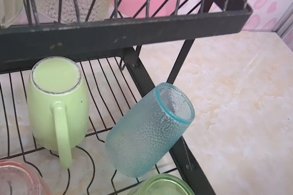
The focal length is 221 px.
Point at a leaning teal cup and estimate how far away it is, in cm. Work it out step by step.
Location: (146, 131)
Edges: (114, 167), (183, 94)
Apparent size = √((183 - 114)² + (167 - 94)²) = 100 px
Physical size ≈ 13.1 cm
Distance = focal length · physical size / apparent size = 221 · 13.1 / 100 = 29.0 cm
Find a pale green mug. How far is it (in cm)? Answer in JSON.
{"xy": [58, 110], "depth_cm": 24.5}
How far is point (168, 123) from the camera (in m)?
0.25
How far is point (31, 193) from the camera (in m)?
0.20
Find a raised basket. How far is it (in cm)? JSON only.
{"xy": [58, 28], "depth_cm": 11.9}
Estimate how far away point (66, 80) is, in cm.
25.4
